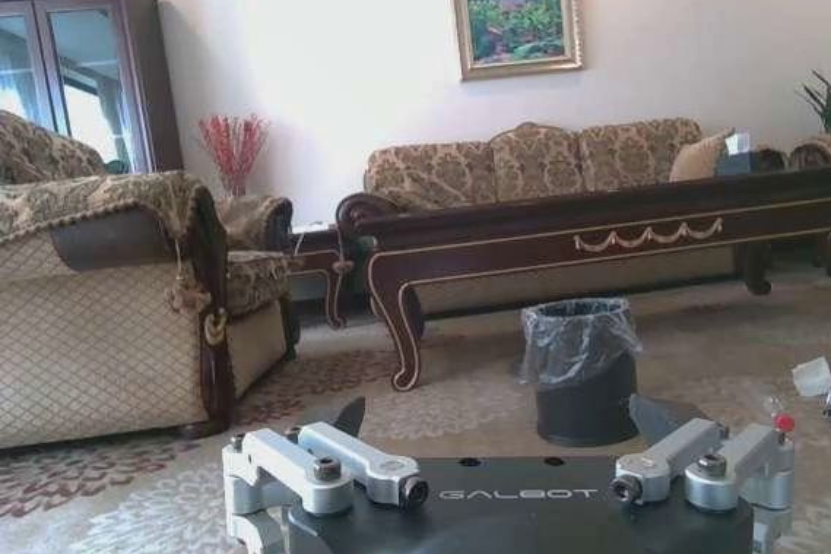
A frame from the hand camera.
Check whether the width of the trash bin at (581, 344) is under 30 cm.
yes
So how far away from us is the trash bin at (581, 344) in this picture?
The trash bin at (581, 344) sits about 111 cm away.
